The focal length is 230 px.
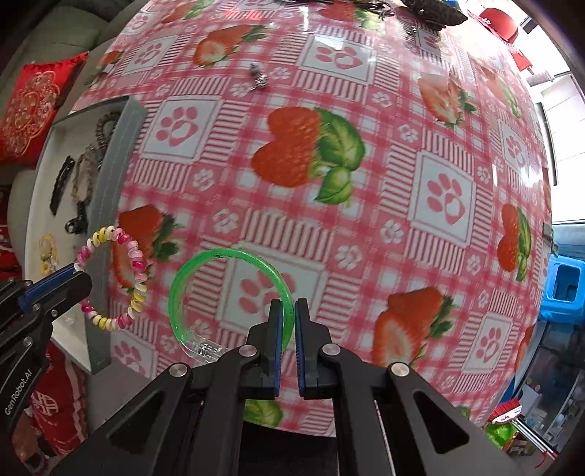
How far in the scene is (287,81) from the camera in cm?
14.3

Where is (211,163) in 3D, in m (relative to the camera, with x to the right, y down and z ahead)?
(-0.053, -0.061, 0.146)

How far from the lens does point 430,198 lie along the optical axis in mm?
137

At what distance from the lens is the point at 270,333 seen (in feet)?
0.290

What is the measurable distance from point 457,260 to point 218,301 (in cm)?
17.9

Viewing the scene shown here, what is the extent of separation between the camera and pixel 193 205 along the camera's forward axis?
147 millimetres

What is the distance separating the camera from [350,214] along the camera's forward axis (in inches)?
5.54

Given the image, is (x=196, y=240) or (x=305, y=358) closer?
(x=305, y=358)

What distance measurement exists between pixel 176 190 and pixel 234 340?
11.6cm

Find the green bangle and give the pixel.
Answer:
(227, 253)

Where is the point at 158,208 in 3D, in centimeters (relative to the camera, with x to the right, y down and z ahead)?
(-9.7, -3.1, 14.9)

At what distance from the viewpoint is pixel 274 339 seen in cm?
8.5

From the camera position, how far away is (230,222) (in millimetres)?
145

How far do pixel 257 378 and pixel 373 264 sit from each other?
10.4cm

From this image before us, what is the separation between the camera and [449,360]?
13.5 centimetres

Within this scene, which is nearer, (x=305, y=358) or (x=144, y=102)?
(x=305, y=358)

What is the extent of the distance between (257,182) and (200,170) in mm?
44
